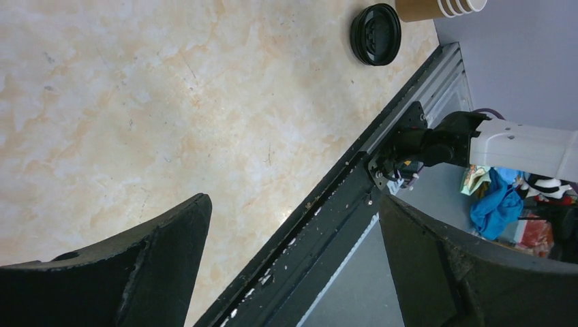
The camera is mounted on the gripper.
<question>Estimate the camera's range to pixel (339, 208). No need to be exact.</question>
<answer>Close to 50 centimeters.</answer>
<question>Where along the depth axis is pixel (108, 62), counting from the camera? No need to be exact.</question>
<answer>The depth is 28 centimeters.</answer>
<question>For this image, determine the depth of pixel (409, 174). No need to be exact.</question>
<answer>61 centimeters.</answer>
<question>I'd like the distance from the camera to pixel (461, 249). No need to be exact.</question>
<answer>8 centimeters or so.</answer>
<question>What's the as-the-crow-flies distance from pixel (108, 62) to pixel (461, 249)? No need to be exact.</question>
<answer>Best guess: 32 centimeters.</answer>
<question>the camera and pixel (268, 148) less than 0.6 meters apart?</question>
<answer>Yes.</answer>
